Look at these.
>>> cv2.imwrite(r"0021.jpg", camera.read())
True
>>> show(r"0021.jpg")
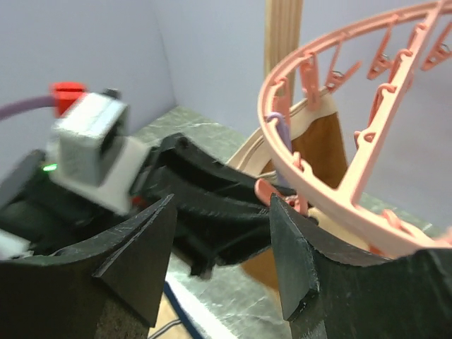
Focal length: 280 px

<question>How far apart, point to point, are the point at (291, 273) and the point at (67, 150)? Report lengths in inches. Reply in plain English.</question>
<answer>5.3 in or so.</answer>
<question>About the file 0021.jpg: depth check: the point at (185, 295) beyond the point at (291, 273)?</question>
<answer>yes</answer>
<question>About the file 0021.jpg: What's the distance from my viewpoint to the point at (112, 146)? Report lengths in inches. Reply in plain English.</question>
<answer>The point at (112, 146) sits about 7.0 in away.</answer>
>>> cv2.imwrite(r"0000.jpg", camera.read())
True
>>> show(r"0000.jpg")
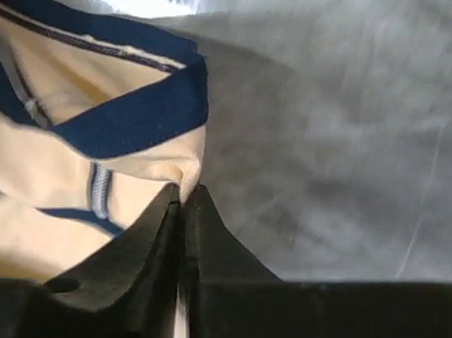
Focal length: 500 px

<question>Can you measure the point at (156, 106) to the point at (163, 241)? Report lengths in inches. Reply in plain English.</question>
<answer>Around 2.2 in.</answer>
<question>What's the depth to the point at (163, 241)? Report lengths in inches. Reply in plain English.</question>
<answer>Somewhere near 3.9 in.</answer>
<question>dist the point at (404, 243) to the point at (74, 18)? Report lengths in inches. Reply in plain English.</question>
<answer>Looks like 5.8 in.</answer>
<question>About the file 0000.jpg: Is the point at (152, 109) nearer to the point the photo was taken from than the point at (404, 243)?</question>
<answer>yes</answer>
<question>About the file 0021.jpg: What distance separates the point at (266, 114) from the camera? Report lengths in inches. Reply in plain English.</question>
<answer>Around 8.3 in.</answer>
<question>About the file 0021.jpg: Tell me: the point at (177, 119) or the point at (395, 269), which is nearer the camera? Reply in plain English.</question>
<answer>The point at (395, 269).</answer>
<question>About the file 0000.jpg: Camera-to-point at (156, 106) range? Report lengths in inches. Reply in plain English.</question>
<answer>That's 5.6 in.</answer>
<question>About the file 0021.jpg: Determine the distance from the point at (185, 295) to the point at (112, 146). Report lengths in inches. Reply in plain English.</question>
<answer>Roughly 16.0 in in a straight line.</answer>
